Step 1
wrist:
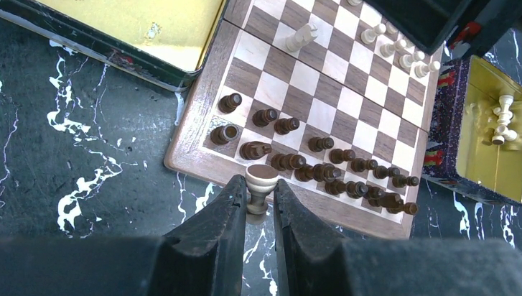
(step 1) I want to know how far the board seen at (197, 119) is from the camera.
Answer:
roughly 0.269 m
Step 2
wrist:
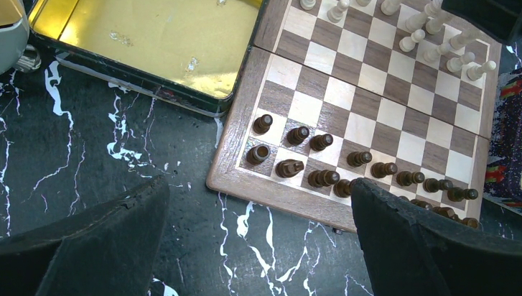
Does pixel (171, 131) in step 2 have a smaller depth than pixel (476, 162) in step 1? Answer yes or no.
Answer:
yes
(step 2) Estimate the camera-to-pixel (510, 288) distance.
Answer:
roughly 0.054 m
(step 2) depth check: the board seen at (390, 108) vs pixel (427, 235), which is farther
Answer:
the board seen at (390, 108)
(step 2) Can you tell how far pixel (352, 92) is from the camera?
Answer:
roughly 0.320 m
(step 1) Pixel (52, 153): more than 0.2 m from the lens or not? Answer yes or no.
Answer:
yes
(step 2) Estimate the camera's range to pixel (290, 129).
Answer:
roughly 0.299 m
